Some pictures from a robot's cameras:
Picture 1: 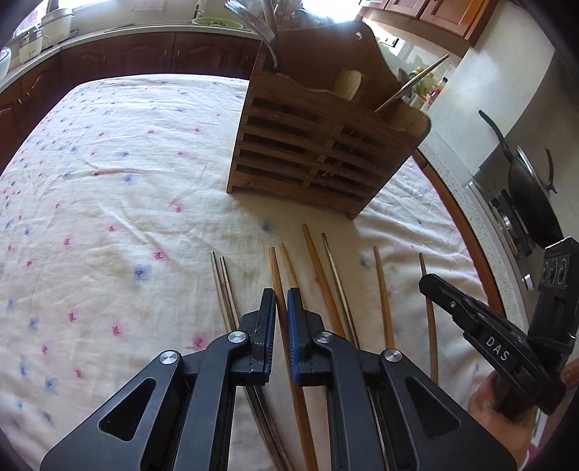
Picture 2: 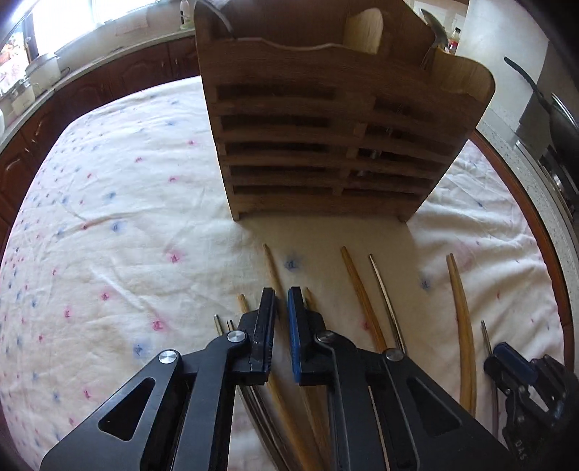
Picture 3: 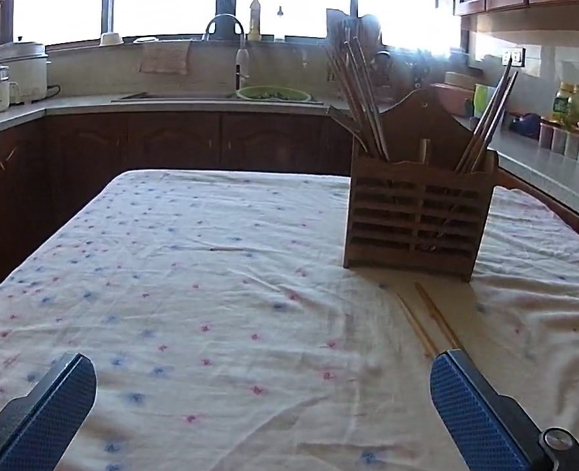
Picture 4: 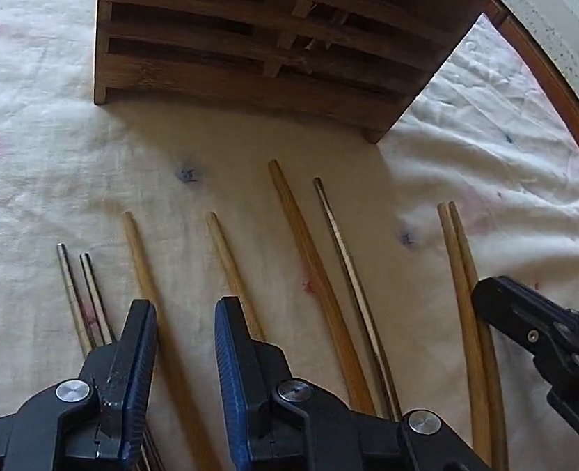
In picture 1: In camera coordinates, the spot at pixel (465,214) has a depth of 13.6 inches.
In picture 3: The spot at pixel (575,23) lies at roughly 39.3 inches from the camera.
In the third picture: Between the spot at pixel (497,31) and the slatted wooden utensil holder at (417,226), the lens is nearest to the slatted wooden utensil holder at (417,226).
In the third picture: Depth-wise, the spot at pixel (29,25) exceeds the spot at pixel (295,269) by 54.1 inches.
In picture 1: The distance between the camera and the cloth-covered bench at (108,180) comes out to 6.3 inches.
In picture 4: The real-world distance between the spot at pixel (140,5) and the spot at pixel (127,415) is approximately 4.9 inches.
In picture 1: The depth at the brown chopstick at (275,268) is 6.8 inches.
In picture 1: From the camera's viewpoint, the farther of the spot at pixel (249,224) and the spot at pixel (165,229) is the spot at pixel (249,224).
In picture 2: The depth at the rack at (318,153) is 4.2 inches.
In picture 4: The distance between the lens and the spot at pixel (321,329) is 6.0 inches.
